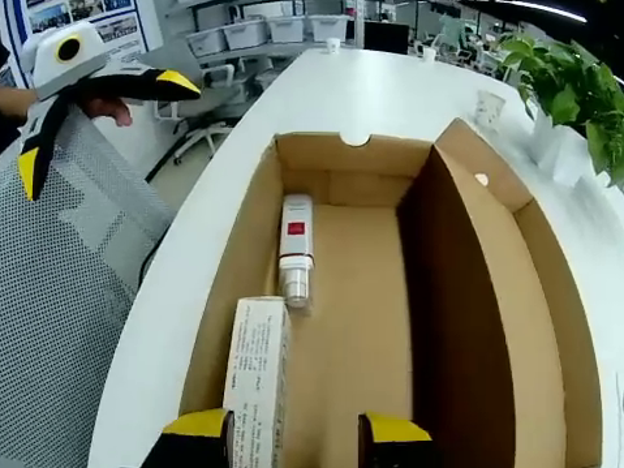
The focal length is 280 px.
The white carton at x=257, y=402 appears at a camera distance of 0.112 m.
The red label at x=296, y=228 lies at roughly 0.241 m from the camera.
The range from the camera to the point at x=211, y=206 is 0.319 m.
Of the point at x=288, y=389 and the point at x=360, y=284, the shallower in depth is the point at x=288, y=389.
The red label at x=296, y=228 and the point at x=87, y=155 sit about 0.236 m from each other.
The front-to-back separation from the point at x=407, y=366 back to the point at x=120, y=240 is 0.068 m.
